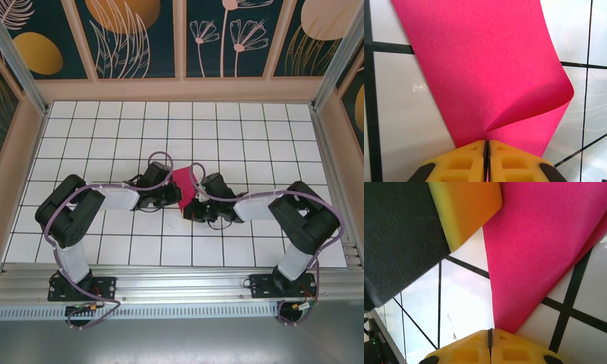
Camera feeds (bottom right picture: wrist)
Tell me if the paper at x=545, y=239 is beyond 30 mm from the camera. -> Yes.
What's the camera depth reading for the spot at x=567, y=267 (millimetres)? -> 63 mm.
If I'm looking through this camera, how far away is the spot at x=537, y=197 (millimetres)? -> Approximately 67 mm.
